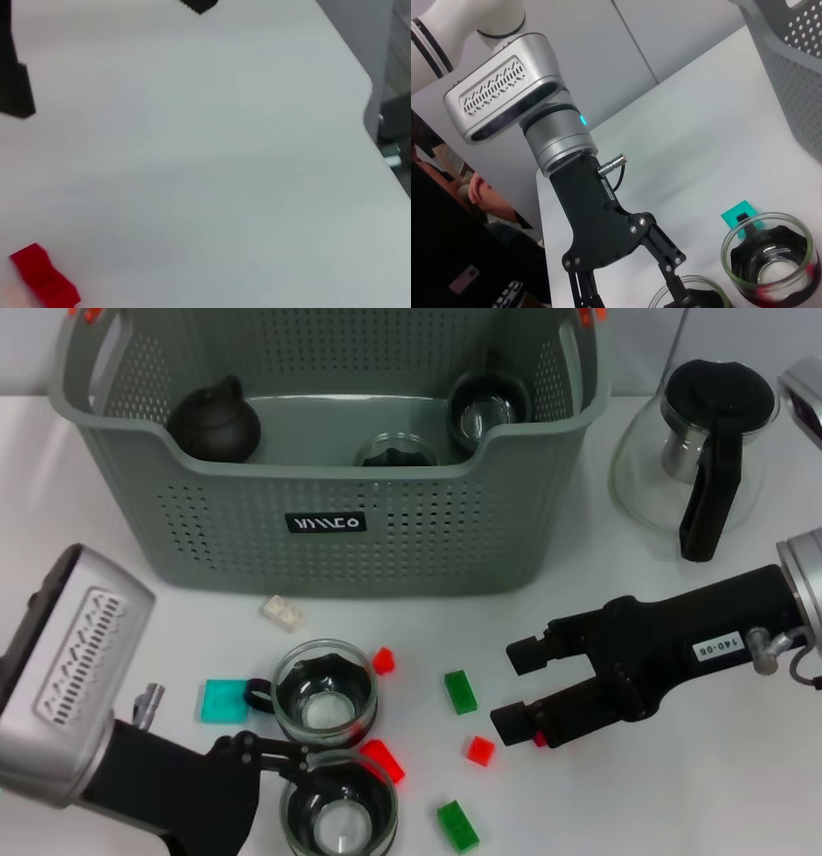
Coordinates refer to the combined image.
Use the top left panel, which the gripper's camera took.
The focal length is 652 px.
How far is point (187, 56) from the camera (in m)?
0.502
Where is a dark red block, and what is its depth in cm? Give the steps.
Position in the image: (44, 277)
Opposite edges: (32, 291), (57, 270)
Apparent size = √((57 − 32)² + (291 − 270)²) = 33 px
Actual size ≈ 1.6 cm
Depth = focal length × actual size ÷ apparent size = 652 × 1.6 ÷ 33 = 31.6 cm
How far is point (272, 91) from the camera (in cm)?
45.7
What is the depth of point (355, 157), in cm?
39.7
